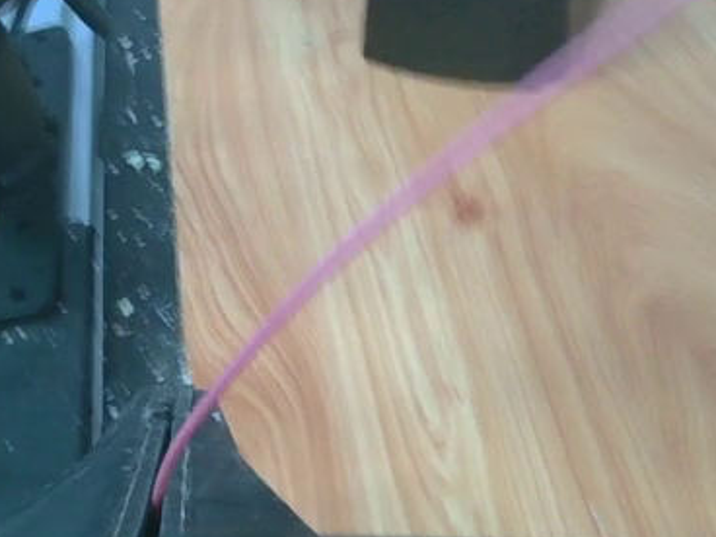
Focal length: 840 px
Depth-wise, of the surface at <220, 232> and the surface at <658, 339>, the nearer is the surface at <658, 339>.
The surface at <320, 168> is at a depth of 36.0 centimetres.
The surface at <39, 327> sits 31.1 centimetres from the camera.
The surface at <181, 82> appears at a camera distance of 40.9 centimetres.
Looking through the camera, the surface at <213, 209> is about 35.1 centimetres away.
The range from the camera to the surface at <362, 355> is 29.8 centimetres.
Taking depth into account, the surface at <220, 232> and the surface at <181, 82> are 10.6 centimetres apart.
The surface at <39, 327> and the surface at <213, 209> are 8.8 centimetres apart.
